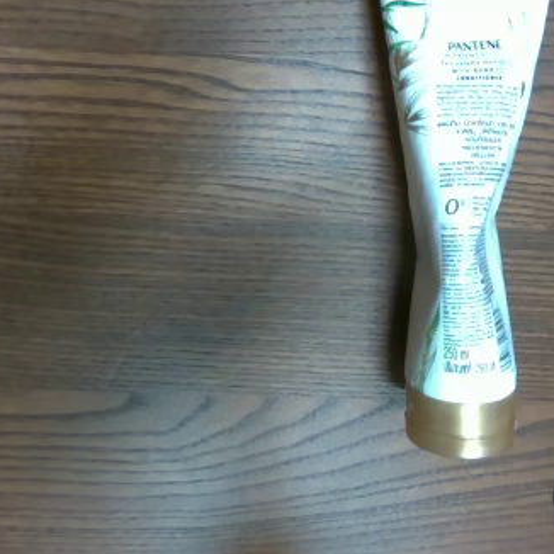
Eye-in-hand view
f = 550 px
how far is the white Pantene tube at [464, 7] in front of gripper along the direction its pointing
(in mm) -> Looks like 174 millimeters.
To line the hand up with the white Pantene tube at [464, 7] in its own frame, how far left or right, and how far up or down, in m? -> The gripper should go 0.084 meters to the right and 0.068 meters up.
